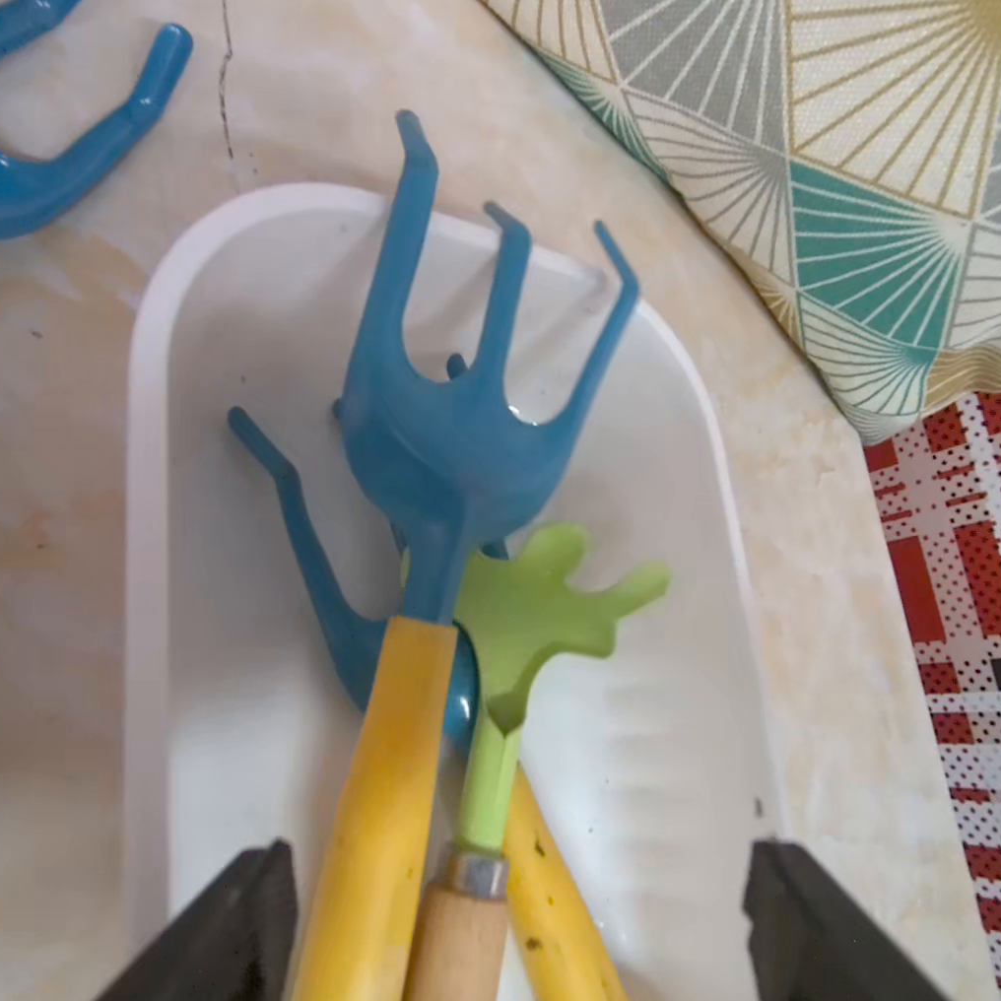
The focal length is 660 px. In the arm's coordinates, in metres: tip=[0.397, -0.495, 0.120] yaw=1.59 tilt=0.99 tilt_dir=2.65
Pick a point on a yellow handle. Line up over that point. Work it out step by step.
Yellow handle: pixel (360, 928)
Going straight down, the gripper lands at: (324, 839)
Error right in the image ≈ 0.009 m
Error up in the image ≈ -0.017 m
Image right, in the arm's axes = (cos(yaw), sin(yaw)) = (cos(1.59), sin(1.59)) = (-0.019, 1.000)
Image up, in the arm's axes = (-sin(yaw), cos(yaw)) = (-1.000, -0.019)
Move = error right × image right + error up × image up = 0.009 × (-0.019, 1.000) + (-0.017) × (-1.000, -0.019) = (0.017, 0.009) m
Target = tip + move = (0.397, -0.495) + (0.017, 0.009) = (0.414, -0.486) m
Distance to move = √(0.017² + 0.009²) = 0.019 m
Lined up before moving (within 0.02 m)? 0.019 < 0.02, so yes
